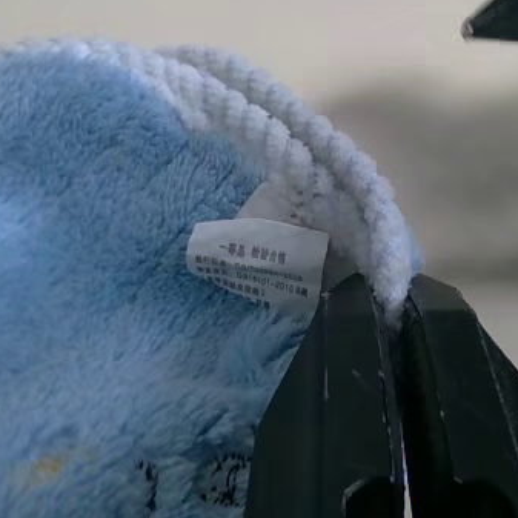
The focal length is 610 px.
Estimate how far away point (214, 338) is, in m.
0.110
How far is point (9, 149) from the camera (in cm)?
11.8
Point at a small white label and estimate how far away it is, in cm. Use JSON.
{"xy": [259, 260], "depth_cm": 10.9}
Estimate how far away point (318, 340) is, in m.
0.073
